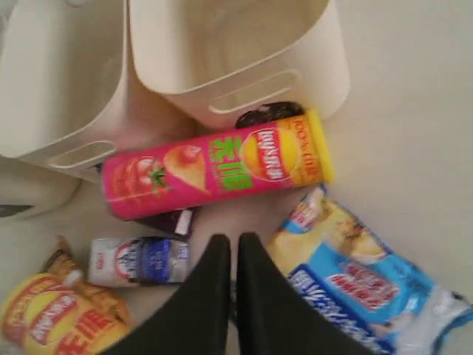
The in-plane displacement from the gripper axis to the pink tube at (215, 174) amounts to 1.4 centimeters to the left and 4.9 centimeters down.
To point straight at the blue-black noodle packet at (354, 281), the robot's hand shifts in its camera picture down.
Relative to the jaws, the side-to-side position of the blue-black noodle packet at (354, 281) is 9.3 centimeters to the right.
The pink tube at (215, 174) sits 20.0 centimeters from the gripper's fingertips.
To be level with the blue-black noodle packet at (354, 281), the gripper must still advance 12.8 centimeters.
